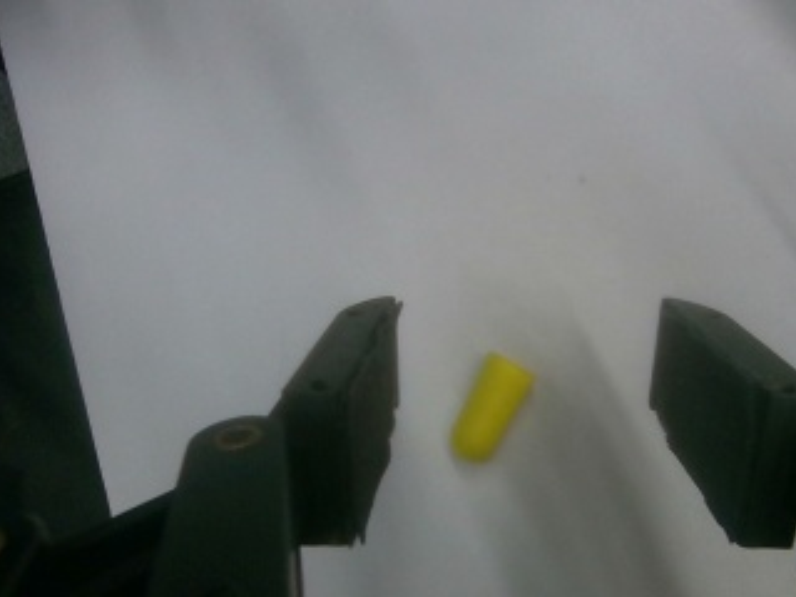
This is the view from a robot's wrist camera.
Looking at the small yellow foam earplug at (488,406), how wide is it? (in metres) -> 0.011 meters
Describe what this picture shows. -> A small yellow cylinder with a rounded end lies on a white surface between the two dark jaws of a gripper.
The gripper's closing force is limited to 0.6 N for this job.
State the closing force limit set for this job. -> The closing force limit is 0.6 N.
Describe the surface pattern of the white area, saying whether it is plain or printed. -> Plain, with soft shadows
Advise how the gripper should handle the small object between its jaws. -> Close slowly and squeeze gently
